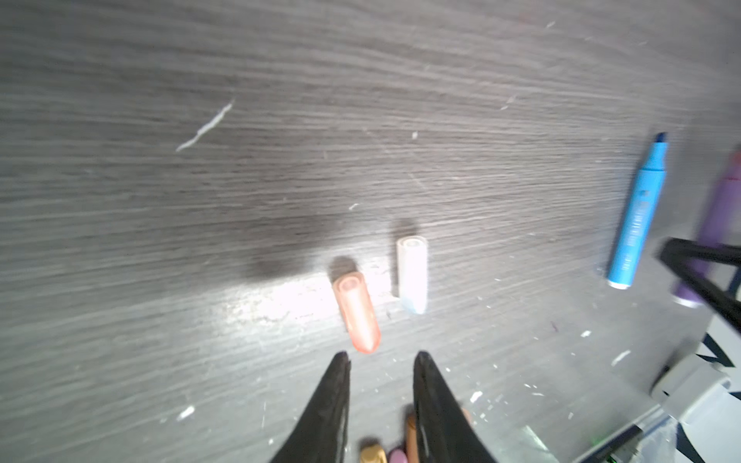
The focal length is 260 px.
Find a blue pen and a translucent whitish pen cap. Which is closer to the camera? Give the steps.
Blue pen: pixel (649, 179), depth ≈ 19.9 cm
Translucent whitish pen cap: pixel (413, 245), depth ≈ 12.8 cm
Comparison: 12.8 < 19.9
Closer: translucent whitish pen cap
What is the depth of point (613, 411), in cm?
35.0
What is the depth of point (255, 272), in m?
0.11
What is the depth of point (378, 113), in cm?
11.2
